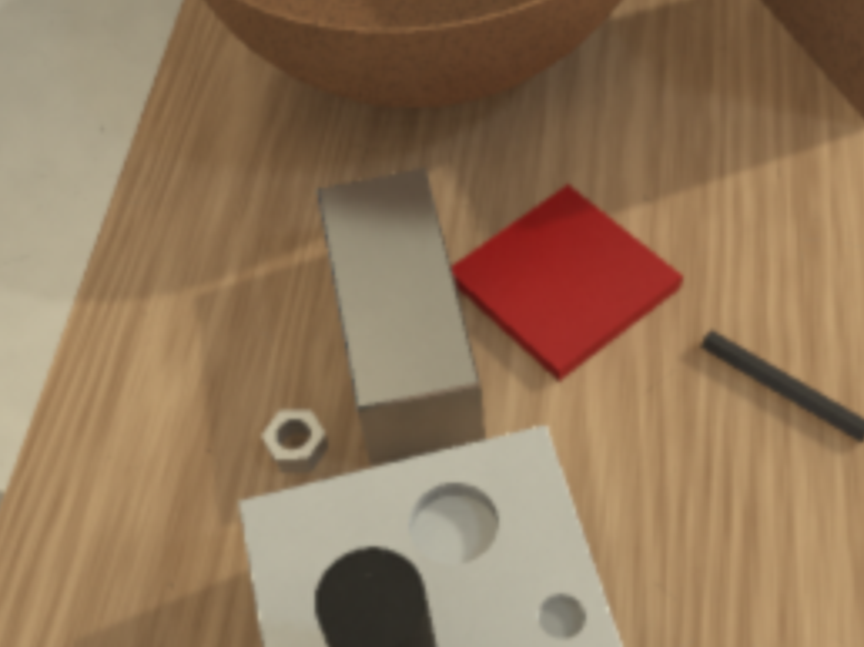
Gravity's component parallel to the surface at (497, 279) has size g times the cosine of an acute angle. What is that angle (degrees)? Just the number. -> 90
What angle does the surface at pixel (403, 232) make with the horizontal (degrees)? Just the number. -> 0
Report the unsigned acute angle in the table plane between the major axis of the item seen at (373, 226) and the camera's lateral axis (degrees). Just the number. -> 79
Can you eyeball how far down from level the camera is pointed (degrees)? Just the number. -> 55
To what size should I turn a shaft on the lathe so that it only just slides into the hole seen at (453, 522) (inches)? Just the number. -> 1
